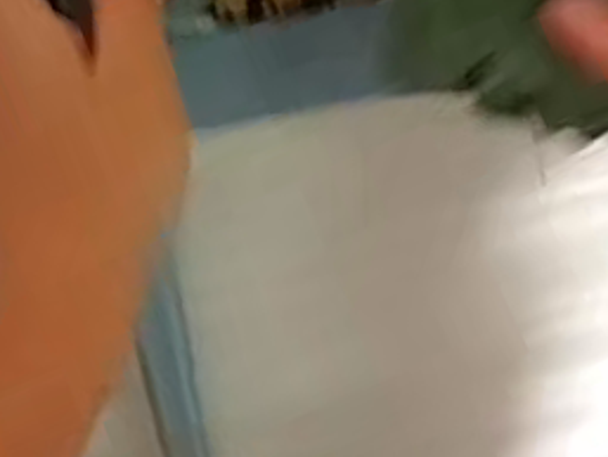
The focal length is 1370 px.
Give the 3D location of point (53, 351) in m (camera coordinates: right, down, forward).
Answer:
(-0.058, 0.028, 0.322)

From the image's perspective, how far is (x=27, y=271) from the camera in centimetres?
33.0

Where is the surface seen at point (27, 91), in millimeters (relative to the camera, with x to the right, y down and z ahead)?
(-67, -33, 334)

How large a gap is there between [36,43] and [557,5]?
0.13m

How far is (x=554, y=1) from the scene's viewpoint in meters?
0.29

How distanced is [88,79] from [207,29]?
82 millimetres

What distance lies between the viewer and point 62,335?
32.4 cm

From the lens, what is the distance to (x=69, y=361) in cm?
32.5

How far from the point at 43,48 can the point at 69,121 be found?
0.02 meters

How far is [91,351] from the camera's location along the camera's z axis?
0.33 metres

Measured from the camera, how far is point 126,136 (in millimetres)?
337

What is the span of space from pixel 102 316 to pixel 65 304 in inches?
0.43

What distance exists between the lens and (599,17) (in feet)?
0.96

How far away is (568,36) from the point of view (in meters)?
0.29

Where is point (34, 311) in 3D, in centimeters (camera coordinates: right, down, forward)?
(-6.3, 1.9, 32.3)

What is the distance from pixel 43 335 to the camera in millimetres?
322
